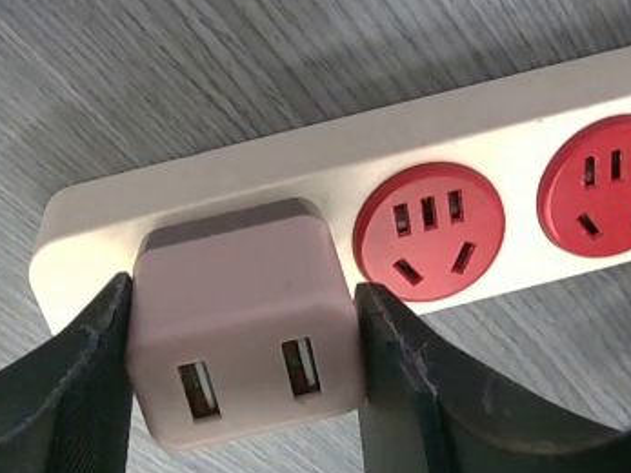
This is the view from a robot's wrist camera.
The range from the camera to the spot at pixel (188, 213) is 6.2 inches.
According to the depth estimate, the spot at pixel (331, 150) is 6.6 inches from the camera.
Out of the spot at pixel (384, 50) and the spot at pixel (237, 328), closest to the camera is the spot at pixel (237, 328).
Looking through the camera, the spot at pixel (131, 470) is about 9.6 inches away.
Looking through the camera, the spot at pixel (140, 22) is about 6.3 inches away.
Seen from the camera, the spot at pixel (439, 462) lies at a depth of 3.3 inches.
